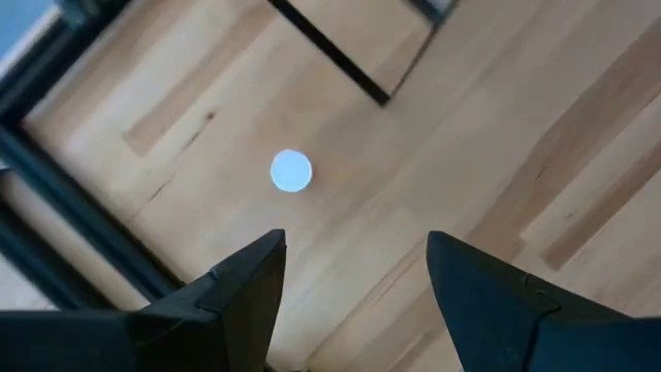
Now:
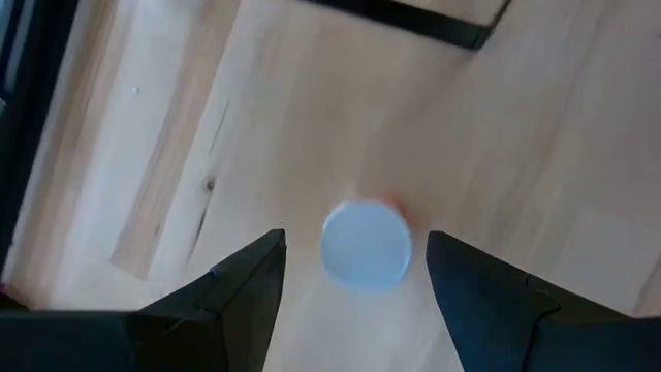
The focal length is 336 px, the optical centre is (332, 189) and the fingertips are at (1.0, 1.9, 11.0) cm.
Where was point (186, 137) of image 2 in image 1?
[206, 82]
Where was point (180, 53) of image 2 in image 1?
[223, 30]
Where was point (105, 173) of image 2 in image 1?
[142, 79]
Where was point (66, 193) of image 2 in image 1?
[106, 79]
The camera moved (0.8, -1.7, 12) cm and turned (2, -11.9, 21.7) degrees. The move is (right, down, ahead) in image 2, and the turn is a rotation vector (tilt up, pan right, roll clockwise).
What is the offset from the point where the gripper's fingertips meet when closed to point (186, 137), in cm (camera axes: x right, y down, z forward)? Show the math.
Match in image 1: (206, 82)
Lens distortion: small
With the camera's turn undone = (206, 82) rotated by (-2, 11.9, -21.7) degrees = (254, 138)
Parallax in x = 254 - 186 = 68 px
Pixels from centre = 254 - 332 = -78 px
Depth = (focal length * move right - pixels from centre * move ahead) / parallax = (336 * 0.8 - (-78) * 12) / 68 = (268.8 - (-936)) / 68 = 1204.8 / 68 = 17.7 cm
Right of the camera = (x - centre x) * depth / focal length = (186 - 332) * 17.7 / 336 = -7.7 cm
Down from the camera = (y - centre y) * depth / focal length = (137 - 189) * 17.7 / 336 = -2.7 cm
From the fingertips = (right, down, depth) - fingertips = (-7.7, -2.7, 17.7) - (1.0, 1.9, 11.0) = (-8.7, -4.6, 6.7) cm
Between the fingers? no
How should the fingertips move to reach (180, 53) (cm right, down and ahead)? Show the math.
Match in image 1: (223, 30)
Lens distortion: small
With the camera's turn undone = (223, 30) rotated by (-2, 11.9, -21.7) degrees = (251, 88)
Parallax in x = 251 - 180 = 71 px
Pixels from centre = 251 - 332 = -81 px
Depth = (focal length * move right - pixels from centre * move ahead) / parallax = (336 * 0.8 - (-81) * 12) / 71 = (268.8 - (-972)) / 71 = 1240.8 / 71 = 17.5 cm
Right of the camera: about -8.1 cm
Down from the camera: about -7.2 cm
From the fingertips = (right, down, depth) - fingertips = (-8.1, -7.2, 17.5) - (1.0, 1.9, 11.0) = (-9.1, -9.1, 6.5) cm
Between the fingers? no
